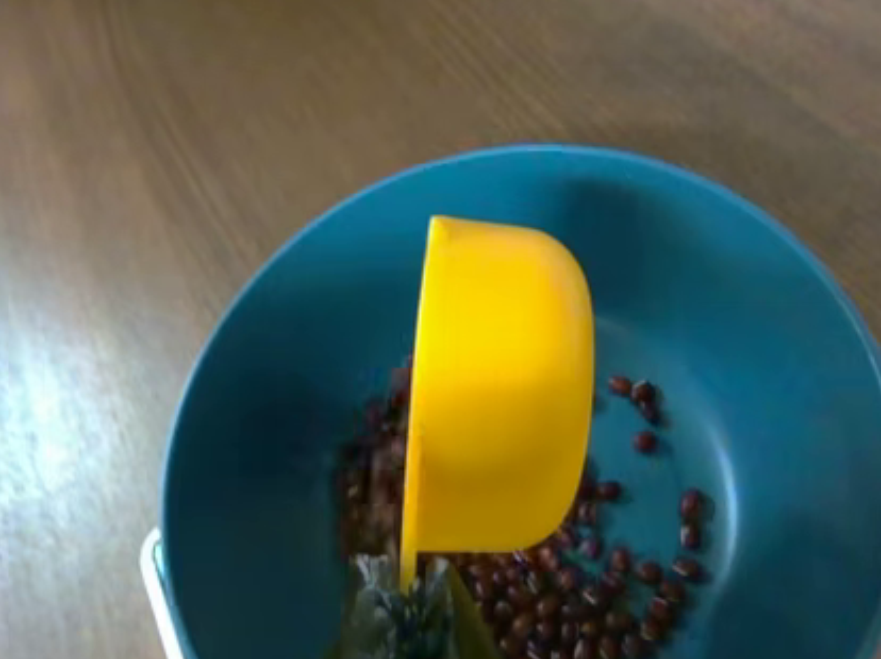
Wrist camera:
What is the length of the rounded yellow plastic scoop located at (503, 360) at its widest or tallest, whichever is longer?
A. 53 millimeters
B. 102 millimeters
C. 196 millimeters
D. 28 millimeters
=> A
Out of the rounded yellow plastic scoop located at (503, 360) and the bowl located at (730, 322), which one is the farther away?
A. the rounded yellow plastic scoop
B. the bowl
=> B
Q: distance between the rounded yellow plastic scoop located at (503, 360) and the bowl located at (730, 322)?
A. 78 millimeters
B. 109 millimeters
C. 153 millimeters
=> B
